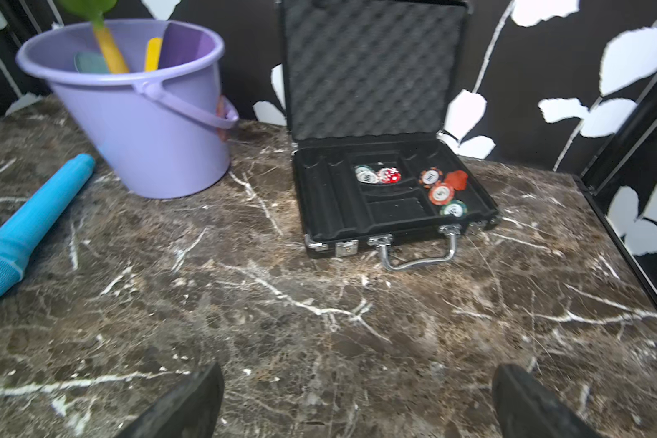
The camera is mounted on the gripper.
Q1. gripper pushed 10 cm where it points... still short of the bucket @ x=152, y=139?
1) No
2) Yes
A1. 2

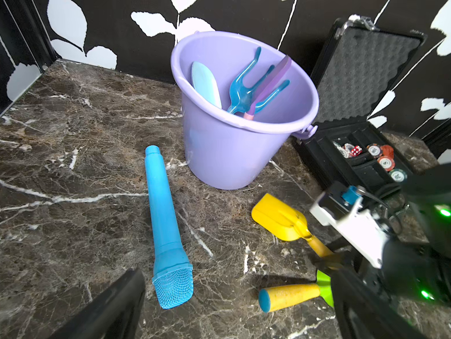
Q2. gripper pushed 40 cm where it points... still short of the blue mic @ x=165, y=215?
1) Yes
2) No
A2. 2

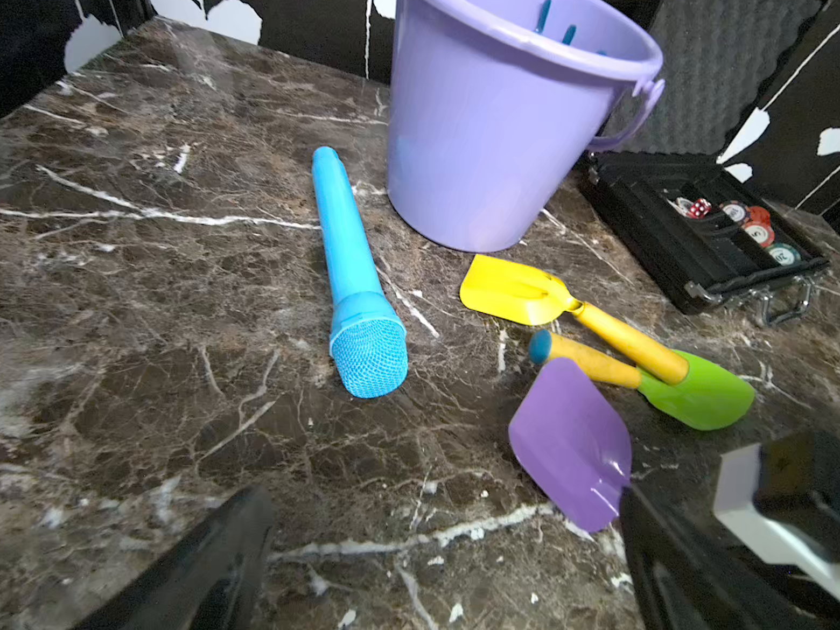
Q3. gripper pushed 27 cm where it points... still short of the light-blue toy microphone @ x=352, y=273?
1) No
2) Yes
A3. 1

